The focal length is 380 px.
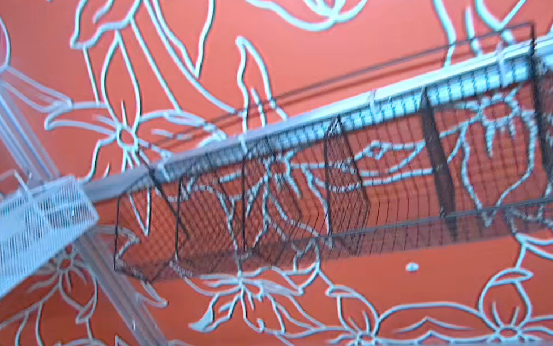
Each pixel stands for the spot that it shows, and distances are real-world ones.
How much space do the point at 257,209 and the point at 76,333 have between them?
0.461 m

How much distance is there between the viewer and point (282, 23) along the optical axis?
48.5 cm

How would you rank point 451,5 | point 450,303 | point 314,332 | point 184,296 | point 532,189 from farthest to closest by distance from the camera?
point 184,296 > point 314,332 > point 450,303 > point 532,189 > point 451,5

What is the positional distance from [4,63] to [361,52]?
61.8 cm

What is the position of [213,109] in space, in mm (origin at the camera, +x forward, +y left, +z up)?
(580, 89, 87)

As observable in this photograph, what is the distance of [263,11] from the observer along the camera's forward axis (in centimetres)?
48.9

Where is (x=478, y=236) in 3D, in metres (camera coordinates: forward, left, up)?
(0.505, -0.286, -0.085)

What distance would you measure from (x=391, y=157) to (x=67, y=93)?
1.778ft

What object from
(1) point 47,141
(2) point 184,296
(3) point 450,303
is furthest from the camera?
(2) point 184,296

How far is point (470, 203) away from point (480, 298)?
0.524ft

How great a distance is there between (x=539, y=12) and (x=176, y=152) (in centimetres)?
52.5

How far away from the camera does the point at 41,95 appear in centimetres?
71.0

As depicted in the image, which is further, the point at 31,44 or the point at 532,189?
the point at 31,44

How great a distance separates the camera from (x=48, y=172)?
77.3cm

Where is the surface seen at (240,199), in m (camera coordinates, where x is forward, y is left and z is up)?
(0.630, 0.056, -0.042)

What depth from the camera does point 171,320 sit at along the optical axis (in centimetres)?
86.5

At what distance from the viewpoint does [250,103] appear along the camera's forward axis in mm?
552

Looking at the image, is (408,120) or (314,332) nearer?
(408,120)

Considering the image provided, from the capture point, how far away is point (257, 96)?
54.2cm

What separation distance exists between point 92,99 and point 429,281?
61.1cm

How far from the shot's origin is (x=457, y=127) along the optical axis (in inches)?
17.76

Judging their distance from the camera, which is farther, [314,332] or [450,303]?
[314,332]

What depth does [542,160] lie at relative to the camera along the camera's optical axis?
1.309ft
